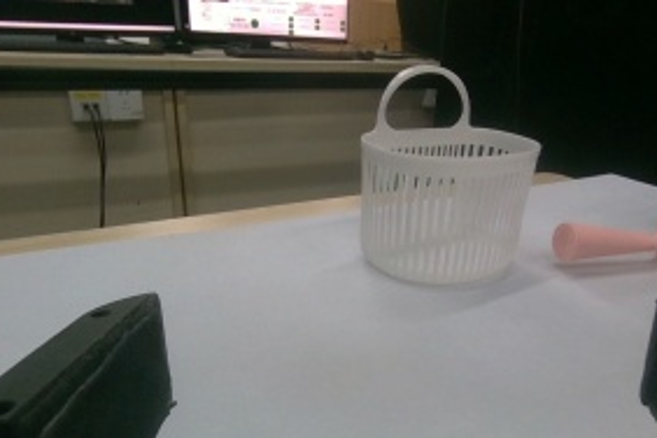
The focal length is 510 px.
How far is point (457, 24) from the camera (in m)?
1.35
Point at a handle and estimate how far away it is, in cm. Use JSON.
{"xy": [581, 241], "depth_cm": 38.2}
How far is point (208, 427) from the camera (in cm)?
22.8
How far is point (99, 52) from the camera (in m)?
1.31
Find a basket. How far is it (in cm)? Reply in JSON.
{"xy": [446, 175], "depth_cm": 31.9}
